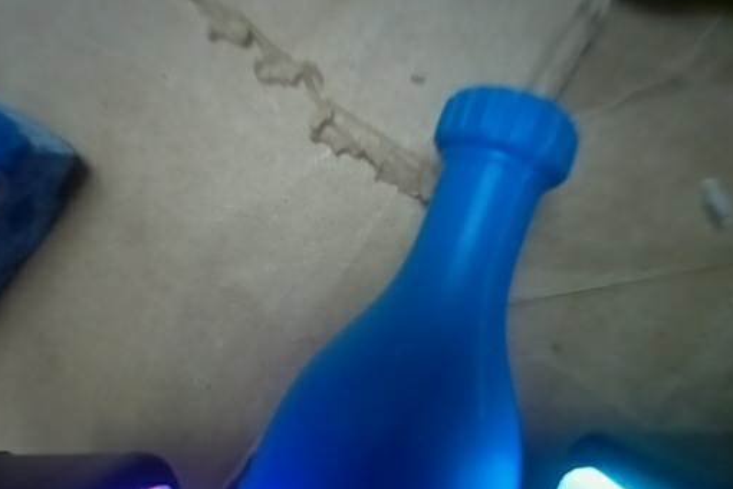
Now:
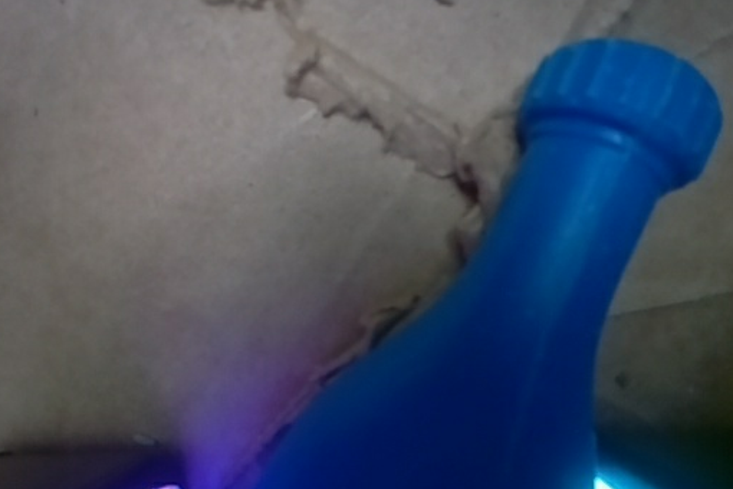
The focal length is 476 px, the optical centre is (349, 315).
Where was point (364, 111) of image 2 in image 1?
[362, 152]
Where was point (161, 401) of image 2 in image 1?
[215, 355]
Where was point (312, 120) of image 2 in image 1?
[328, 157]
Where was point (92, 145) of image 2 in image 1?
[180, 172]
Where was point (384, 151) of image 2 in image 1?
[376, 179]
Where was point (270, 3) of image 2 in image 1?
[303, 82]
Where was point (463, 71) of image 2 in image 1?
[431, 125]
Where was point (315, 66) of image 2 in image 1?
[331, 122]
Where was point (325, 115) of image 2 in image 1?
[336, 154]
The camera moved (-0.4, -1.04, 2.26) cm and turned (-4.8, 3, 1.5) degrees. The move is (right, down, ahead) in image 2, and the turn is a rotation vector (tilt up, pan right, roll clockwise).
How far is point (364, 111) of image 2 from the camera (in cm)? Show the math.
Match in image 1: (362, 152)
Lens distortion: small
Without the rotation = (362, 152) rotated by (4.8, -3, -1.5) degrees = (332, 106)
Parallax in x = 332 - 364 = -32 px
Pixels from centre = 332 - 349 = -17 px
Depth = (focal length * move right - pixels from centre * move ahead) / parallax = (476 * (-0.4) - (-17) * 2.26) / (-32) = (-190.4 - (-38.42)) / (-32) = -151.98 / (-32) = 4.7 cm
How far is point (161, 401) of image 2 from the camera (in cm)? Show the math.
Match in image 1: (215, 355)
Lens distortion: small
Without the rotation = (215, 355) rotated by (4.8, -3, -1.5) degrees = (189, 319)
Parallax in y = 319 - 401 = -82 px
Pixels from centre = 319 - 315 = 4 px
Depth = (focal length * move down - pixels from centre * move ahead) / parallax = (476 * (-1.04) - 4 * 2.26) / (-82) = (-495.04 - 9.04) / (-82) = -504.08 / (-82) = 6.1 cm
